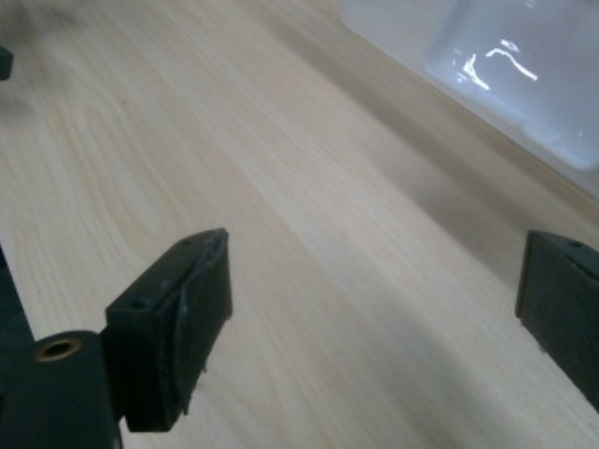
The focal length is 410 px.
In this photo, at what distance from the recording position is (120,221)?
0.201 meters

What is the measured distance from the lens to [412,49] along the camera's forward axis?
0.690ft

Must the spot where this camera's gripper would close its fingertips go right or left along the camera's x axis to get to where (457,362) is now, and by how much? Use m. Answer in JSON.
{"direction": "right", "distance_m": 0.037}

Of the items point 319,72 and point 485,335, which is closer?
point 485,335

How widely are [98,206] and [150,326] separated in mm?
162

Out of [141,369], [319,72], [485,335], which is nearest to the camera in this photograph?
[141,369]

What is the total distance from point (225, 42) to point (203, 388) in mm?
198

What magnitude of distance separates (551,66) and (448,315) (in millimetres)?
90

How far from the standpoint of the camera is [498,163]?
0.176 m

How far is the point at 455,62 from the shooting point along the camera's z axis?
0.433 feet

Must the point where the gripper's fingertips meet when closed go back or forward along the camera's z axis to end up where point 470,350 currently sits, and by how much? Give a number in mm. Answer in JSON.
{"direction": "forward", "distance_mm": 30}

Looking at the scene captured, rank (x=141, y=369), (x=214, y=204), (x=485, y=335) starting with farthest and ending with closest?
(x=214, y=204) → (x=485, y=335) → (x=141, y=369)

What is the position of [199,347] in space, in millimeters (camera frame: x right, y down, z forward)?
(-19, 24, 81)

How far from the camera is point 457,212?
0.169 m

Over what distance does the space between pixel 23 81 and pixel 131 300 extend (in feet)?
0.875

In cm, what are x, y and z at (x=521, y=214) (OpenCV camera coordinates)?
(9.3, -0.4, 16.2)

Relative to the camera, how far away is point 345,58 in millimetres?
226

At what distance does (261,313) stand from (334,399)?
0.043 meters

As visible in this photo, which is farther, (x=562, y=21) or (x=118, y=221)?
(x=118, y=221)

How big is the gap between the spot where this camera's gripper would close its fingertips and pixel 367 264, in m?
0.055

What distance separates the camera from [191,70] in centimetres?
24.5

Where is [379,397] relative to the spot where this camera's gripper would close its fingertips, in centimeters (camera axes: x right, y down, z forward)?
(0.9, 5.4, 2.9)

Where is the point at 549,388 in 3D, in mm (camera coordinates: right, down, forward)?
(85, 56, 130)

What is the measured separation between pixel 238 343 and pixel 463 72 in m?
0.127

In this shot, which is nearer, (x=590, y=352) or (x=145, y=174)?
(x=590, y=352)

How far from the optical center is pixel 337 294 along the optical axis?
0.161 meters

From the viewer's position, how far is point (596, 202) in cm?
15.8
